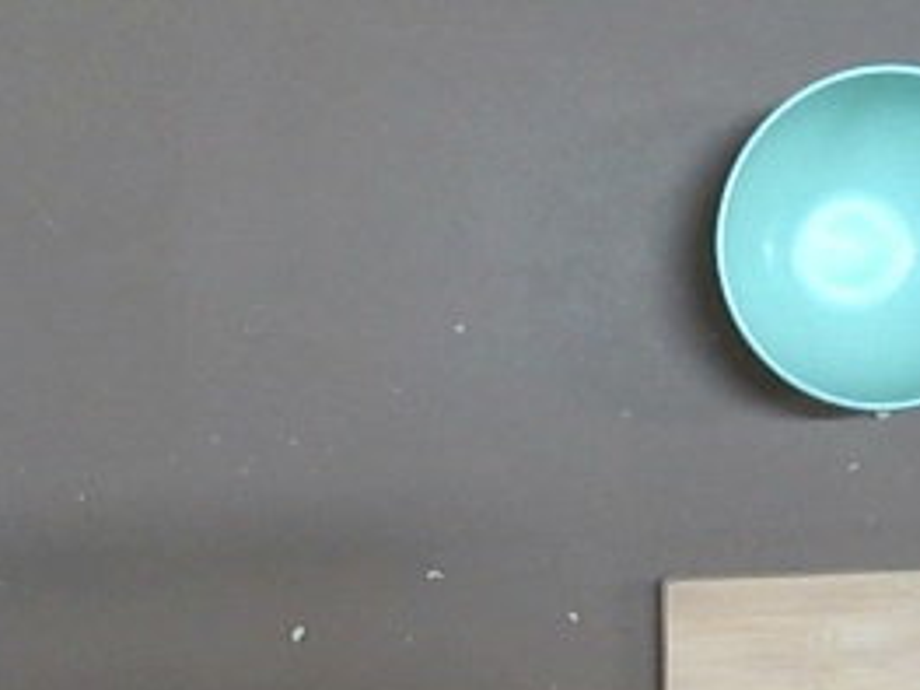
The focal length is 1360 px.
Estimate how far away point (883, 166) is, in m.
0.56
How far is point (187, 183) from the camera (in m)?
0.57
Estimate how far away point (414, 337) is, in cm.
58.4
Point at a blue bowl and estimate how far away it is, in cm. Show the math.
Position in the image: (886, 211)
Endpoints: (885, 68), (885, 408)
Apparent size = 408 - 68 = 340 px
Physical size ~ 13.5 cm
Distance from the camera = focal length * physical size / apparent size = 1360 * 13.5 / 340 = 54.0 cm
